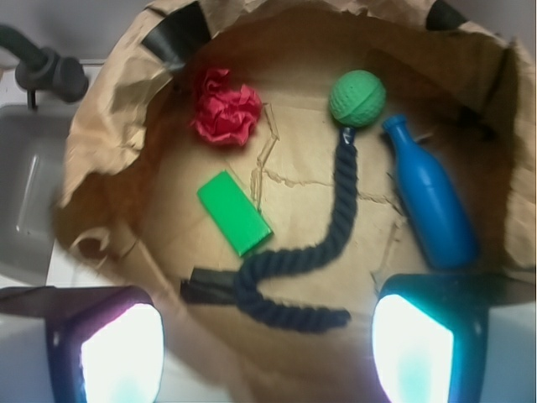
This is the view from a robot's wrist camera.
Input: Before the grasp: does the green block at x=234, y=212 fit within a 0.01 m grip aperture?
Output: no
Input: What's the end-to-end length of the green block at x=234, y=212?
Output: It's 0.060 m long.
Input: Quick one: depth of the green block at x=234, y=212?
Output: Close to 0.197 m.
